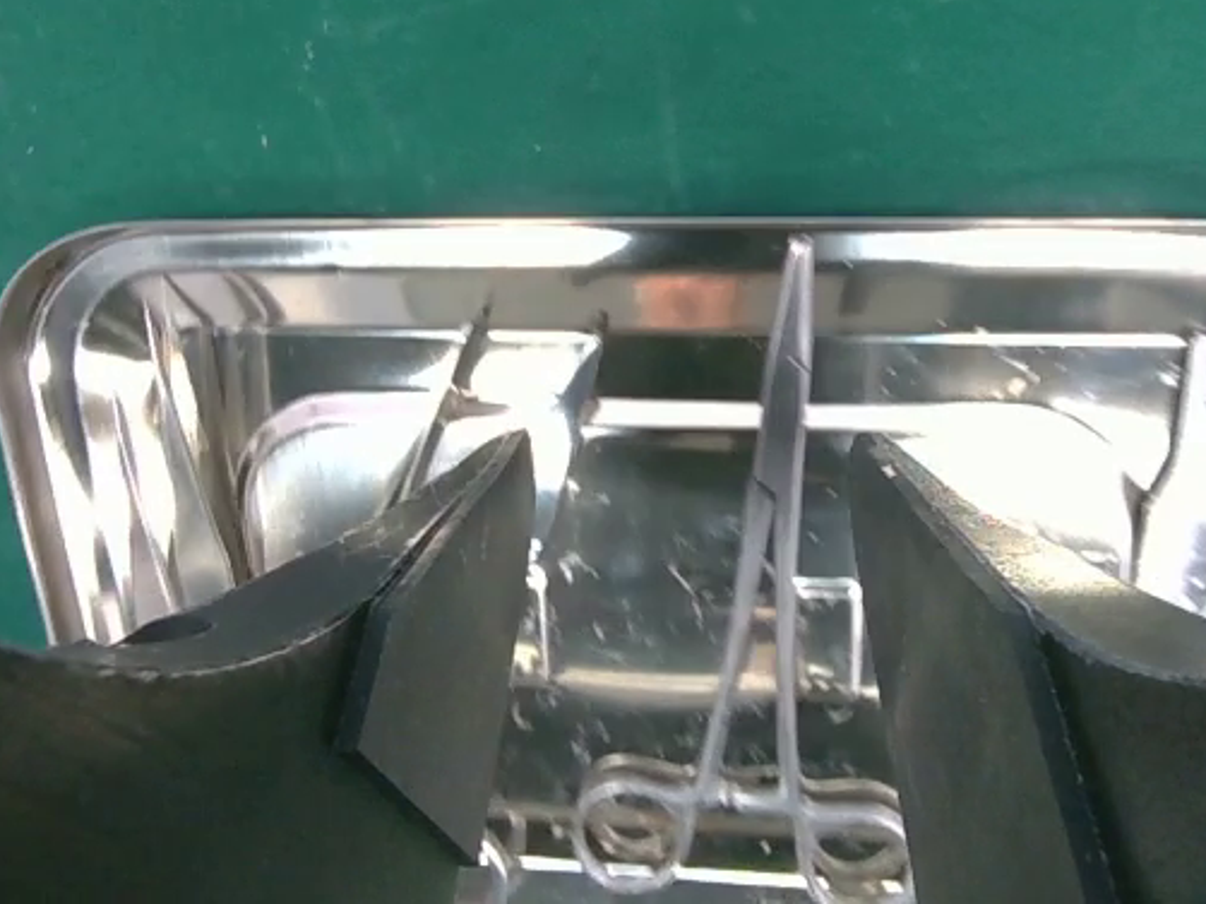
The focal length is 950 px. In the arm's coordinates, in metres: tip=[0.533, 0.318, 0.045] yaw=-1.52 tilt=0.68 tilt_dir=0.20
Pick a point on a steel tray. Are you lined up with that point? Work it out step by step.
Steel tray: at (212, 388)
Spot straight below the gripper: (703, 422)
Gap right in the picture ≈ -0.093 m
Gap up in the picture ≈ 0.003 m
Picture right, in the arm's axes = (cos(yaw), sin(yaw)) = (cos(-1.52), sin(-1.52)) = (0.051, -0.999)
Picture up, in the arm's axes = (-sin(yaw), cos(yaw)) = (0.999, 0.051)
Move = gap right * picture right + gap up * picture up = -0.093 * (0.051, -0.999) + 0.003 * (0.999, 0.051) = (-0.002, 0.093) m
Goal = tip + move = (0.533, 0.318) + (-0.002, 0.093) = (0.531, 0.411) m
Length of the move = sqrt((-0.002)^2 + 0.093^2) = 0.093 m
Lined up (within 0.02 m)? 0.093 >= 0.02, so no
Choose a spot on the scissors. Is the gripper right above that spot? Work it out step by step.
Scissors: at (640, 809)
Spot straight below the gripper: (703, 422)
Gap right in the picture ≈ -0.013 m
Gap up in the picture ≈ -0.084 m
Picture right, in the arm's axes = (cos(yaw), sin(yaw)) = (cos(-1.52), sin(-1.52)) = (0.051, -0.999)
Picture up, in the arm's axes = (-sin(yaw), cos(yaw)) = (0.999, 0.051)
Move = gap right * picture right + gap up * picture up = -0.013 * (0.051, -0.999) + (-0.084) * (0.999, 0.051) = (-0.085, 0.009) m
Goal = tip + move = (0.533, 0.318) + (-0.085, 0.009) = (0.448, 0.327) m
Length of the move = sqrt((-0.085)^2 + 0.009^2) = 0.085 m
Lined up (within 0.02 m)? 0.085 >= 0.02, so no
